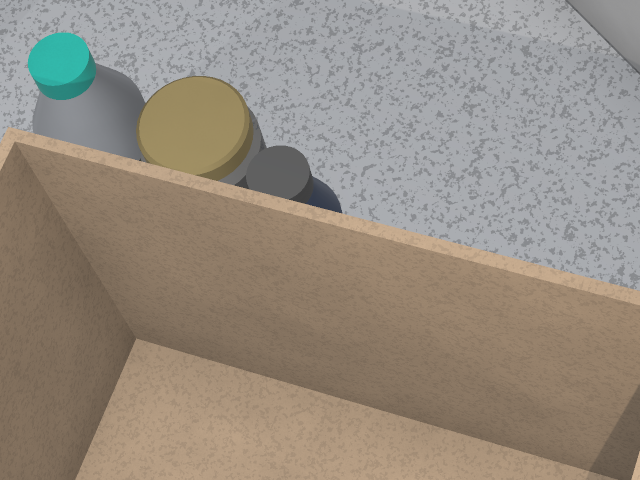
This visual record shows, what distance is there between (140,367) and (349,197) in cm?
15.1

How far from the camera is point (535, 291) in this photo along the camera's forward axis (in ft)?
2.124

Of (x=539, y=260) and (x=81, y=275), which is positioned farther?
(x=539, y=260)

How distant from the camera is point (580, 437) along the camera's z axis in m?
0.781

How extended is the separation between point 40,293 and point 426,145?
0.262 m

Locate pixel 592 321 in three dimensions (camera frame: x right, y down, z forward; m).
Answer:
(0.110, 0.033, 0.654)

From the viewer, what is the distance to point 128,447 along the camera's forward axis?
0.863 m

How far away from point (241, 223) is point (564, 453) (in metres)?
0.226

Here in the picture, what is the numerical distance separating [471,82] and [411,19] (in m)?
0.058

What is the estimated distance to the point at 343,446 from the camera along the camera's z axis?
33.31 inches

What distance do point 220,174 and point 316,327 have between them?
8.6 centimetres

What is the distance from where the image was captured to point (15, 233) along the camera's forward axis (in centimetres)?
72.2

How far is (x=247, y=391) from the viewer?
0.868m

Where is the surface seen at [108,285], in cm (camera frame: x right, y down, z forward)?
(-10.7, 2.3, 82.7)

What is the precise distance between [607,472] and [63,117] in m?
0.321

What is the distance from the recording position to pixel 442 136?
0.924 meters

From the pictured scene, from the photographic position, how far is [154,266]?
0.778 meters

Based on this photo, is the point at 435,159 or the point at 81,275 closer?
the point at 81,275

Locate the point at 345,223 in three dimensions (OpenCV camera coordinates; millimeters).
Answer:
(10, -7, 659)

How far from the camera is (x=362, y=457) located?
842mm

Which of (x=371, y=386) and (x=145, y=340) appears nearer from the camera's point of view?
(x=371, y=386)
